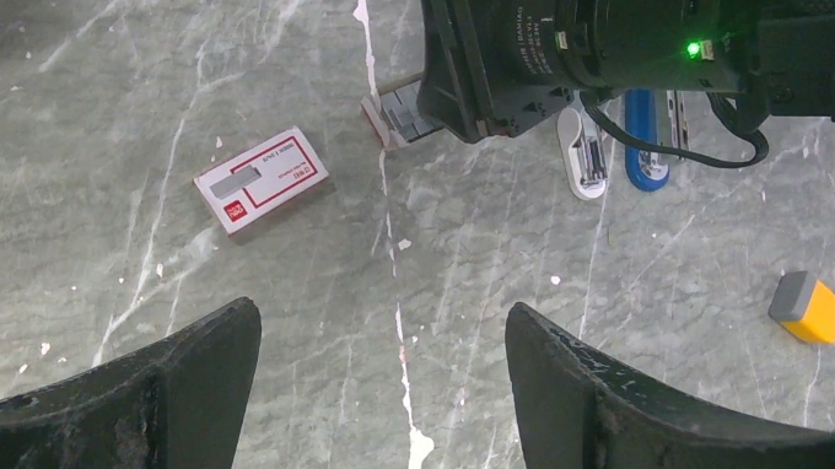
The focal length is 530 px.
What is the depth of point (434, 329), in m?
0.337
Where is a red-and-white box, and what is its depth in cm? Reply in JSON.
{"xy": [264, 177], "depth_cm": 30.6}
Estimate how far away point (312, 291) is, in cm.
31.8
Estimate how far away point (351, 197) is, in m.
0.337
